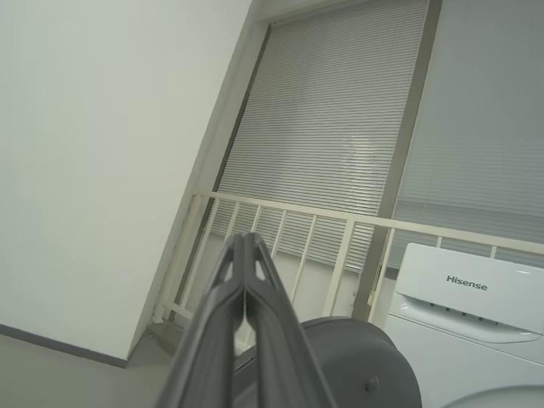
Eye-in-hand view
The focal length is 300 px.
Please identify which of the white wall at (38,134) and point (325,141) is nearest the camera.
white wall at (38,134)
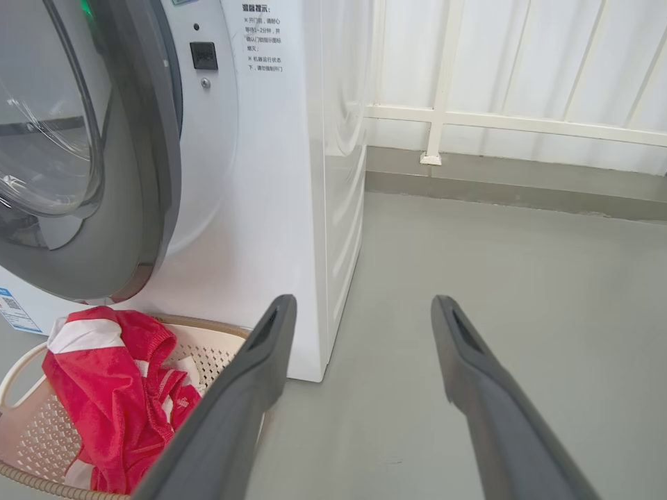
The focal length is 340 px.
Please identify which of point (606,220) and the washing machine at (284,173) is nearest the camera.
washing machine at (284,173)
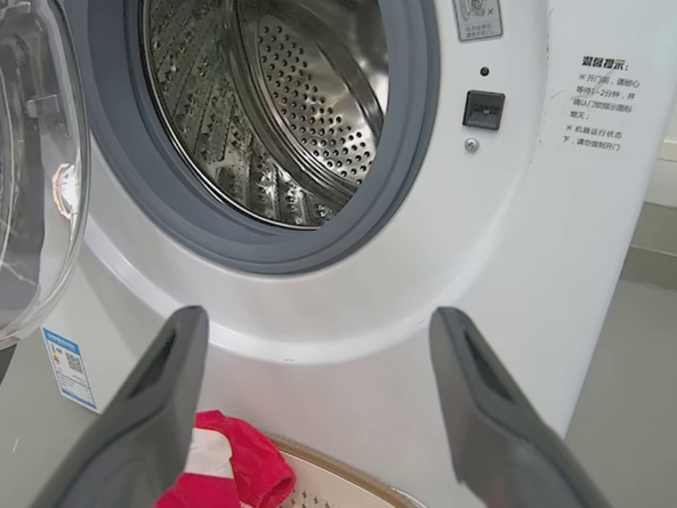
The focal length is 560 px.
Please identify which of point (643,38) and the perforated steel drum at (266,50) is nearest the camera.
point (643,38)
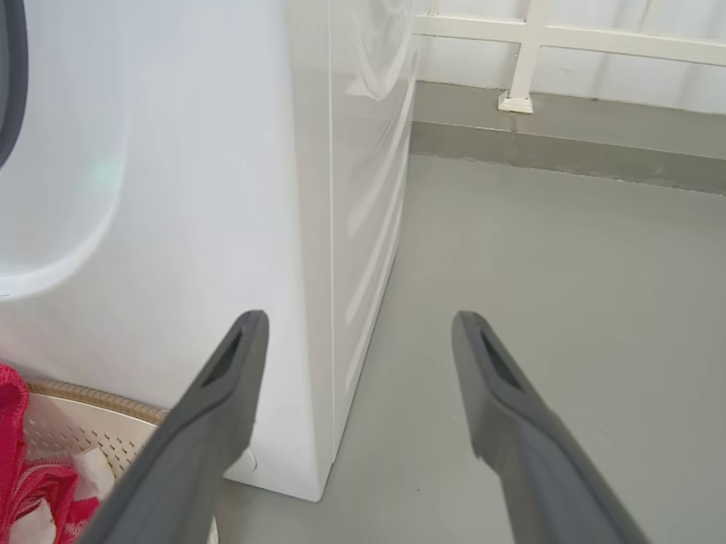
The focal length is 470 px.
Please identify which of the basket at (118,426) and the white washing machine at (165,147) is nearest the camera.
white washing machine
